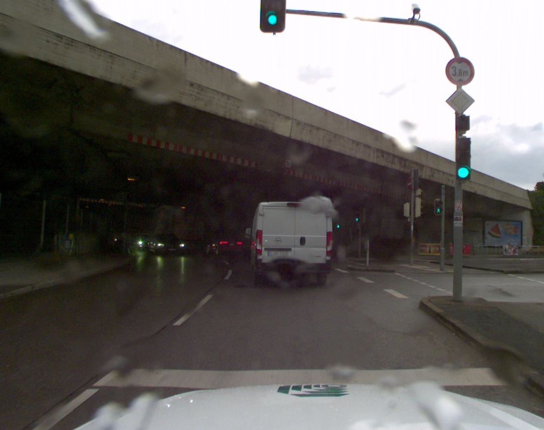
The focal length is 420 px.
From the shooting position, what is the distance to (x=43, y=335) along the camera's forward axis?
6217mm

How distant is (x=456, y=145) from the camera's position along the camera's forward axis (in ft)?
26.1

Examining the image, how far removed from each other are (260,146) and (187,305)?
1179 cm

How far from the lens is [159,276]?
1313 centimetres

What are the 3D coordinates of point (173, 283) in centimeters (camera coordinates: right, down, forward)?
(-258, 182, 1152)

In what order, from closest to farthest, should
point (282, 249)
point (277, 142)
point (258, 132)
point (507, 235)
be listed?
point (282, 249) < point (258, 132) < point (277, 142) < point (507, 235)

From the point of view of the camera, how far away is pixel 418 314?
7241mm

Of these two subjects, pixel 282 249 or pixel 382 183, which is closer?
pixel 282 249

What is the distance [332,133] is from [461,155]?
1150 cm

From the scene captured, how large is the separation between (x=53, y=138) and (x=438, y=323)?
14816 millimetres

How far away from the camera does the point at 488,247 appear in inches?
1625

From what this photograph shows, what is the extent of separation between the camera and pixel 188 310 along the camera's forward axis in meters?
7.92

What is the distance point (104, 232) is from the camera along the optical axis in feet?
91.9

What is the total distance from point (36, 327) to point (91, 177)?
25040 millimetres

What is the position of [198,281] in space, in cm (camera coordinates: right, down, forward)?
(-204, 186, 1224)

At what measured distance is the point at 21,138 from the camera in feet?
53.1

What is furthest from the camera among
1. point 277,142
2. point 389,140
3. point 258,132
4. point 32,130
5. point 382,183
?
point 382,183

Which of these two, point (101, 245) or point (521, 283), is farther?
point (101, 245)

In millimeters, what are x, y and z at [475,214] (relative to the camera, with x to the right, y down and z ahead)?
(20476, -39, 40861)

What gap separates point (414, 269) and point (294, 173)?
787 centimetres

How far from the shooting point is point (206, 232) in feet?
156

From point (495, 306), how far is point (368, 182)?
18.7 metres
